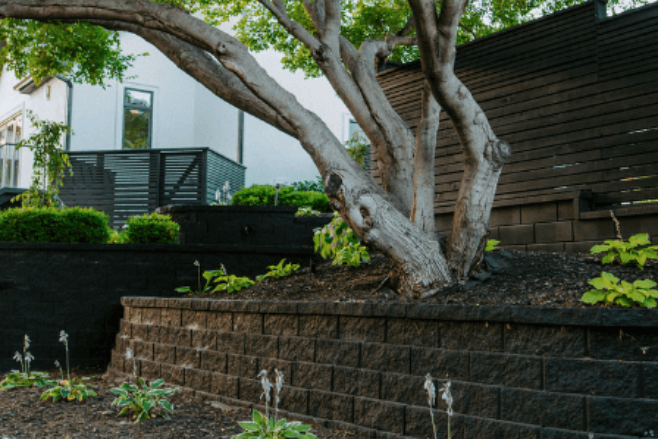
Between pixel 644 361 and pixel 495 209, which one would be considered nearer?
pixel 644 361

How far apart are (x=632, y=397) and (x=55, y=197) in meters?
9.35

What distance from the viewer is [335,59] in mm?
6382

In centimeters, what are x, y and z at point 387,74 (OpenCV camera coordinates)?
(80, -200, 952)

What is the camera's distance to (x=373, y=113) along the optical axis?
6518 millimetres

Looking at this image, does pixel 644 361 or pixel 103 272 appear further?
pixel 103 272

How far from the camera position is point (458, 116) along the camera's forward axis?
218 inches

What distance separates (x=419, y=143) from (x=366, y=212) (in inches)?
47.5

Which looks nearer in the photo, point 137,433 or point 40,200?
point 137,433

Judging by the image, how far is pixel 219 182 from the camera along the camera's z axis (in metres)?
13.7

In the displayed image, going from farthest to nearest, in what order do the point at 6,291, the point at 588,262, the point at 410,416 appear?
the point at 6,291
the point at 588,262
the point at 410,416

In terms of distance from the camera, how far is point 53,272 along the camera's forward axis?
8732mm

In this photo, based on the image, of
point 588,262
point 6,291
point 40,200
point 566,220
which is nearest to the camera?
point 588,262

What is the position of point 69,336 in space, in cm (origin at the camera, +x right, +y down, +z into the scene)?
(-313, 141, 866)

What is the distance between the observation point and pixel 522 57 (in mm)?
7607

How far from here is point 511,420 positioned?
4.06m

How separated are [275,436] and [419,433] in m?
0.93

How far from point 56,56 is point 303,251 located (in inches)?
159

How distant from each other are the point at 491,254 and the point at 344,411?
2.03m

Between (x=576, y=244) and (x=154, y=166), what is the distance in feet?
28.6

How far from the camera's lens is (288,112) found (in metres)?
6.08

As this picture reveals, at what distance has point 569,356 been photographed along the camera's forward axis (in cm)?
391

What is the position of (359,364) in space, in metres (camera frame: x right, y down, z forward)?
(0.21, 1.01, 4.97)
